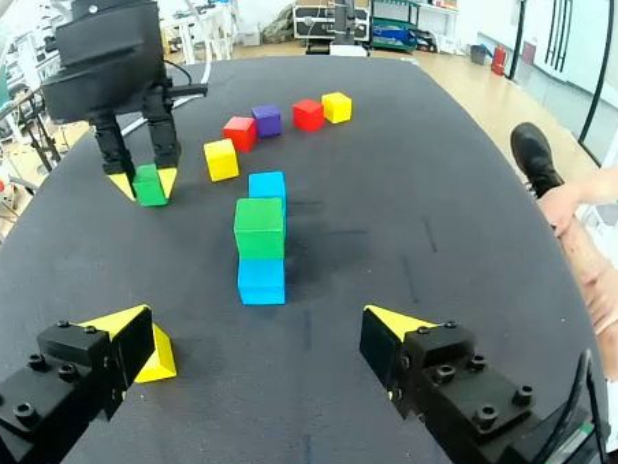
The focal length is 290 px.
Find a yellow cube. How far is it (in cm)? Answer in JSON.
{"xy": [220, 153], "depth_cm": 28.8}
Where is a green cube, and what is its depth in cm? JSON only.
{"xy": [260, 229], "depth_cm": 17.4}
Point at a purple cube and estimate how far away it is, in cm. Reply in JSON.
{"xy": [265, 115], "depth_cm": 33.9}
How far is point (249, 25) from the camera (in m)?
3.341
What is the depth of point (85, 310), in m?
0.201
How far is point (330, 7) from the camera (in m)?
2.883
